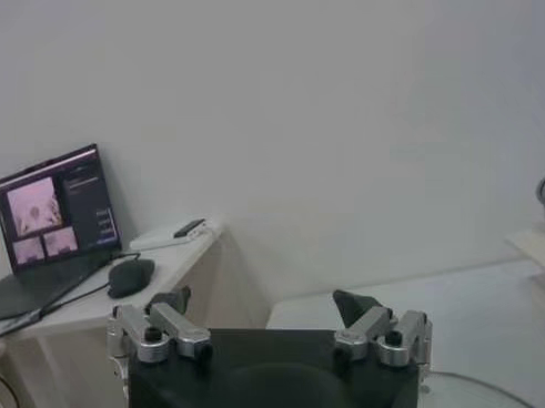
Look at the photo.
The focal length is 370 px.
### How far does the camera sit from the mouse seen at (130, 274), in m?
It's 0.551 m away.

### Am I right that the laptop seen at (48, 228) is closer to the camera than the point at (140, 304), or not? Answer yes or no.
no

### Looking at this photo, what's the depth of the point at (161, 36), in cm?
The camera is 73.2 cm from the point at (161, 36).

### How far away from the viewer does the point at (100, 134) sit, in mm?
Its depth is about 816 mm.

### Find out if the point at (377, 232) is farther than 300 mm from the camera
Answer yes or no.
yes

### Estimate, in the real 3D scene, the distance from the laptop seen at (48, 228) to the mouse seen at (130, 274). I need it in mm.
Roughly 467 mm.

